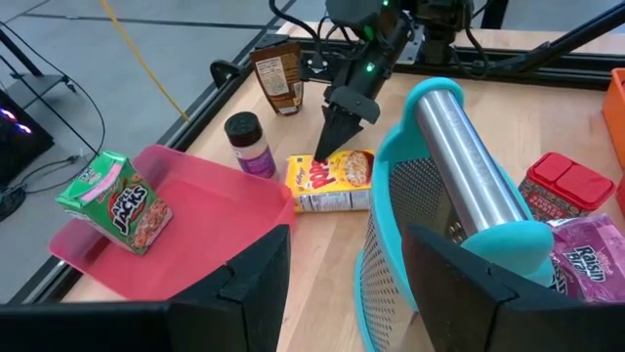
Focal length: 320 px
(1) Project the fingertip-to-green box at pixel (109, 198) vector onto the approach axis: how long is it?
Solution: Approx. 9.1 in.
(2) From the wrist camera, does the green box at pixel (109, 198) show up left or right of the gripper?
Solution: Should be left.
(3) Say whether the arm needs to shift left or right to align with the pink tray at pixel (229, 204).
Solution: Going by the photo, left.
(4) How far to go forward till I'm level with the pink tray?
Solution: It's 12.4 in.
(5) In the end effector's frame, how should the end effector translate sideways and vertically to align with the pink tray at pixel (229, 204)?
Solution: Move the gripper 5.3 in to the left and 5.2 in down.
